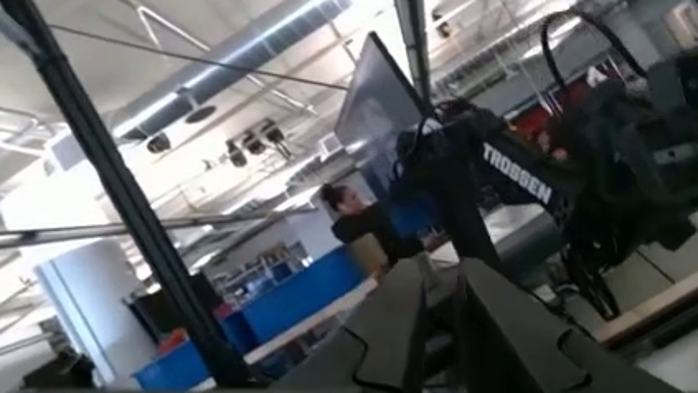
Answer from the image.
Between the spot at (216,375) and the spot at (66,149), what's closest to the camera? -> the spot at (216,375)
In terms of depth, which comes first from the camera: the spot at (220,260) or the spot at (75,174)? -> That would be the spot at (75,174).
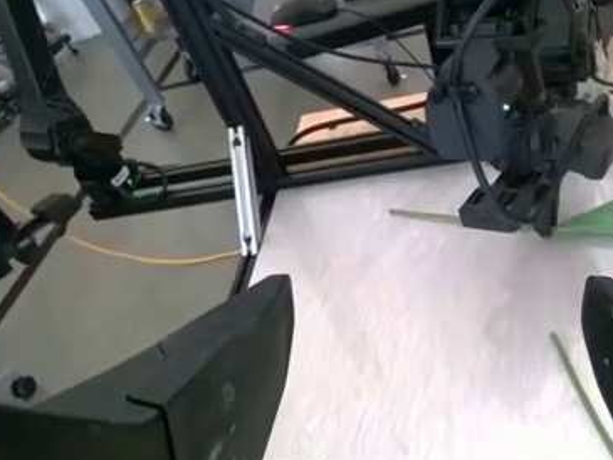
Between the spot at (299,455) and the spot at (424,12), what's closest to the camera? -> the spot at (299,455)
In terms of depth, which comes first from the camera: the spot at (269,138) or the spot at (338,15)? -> That would be the spot at (269,138).
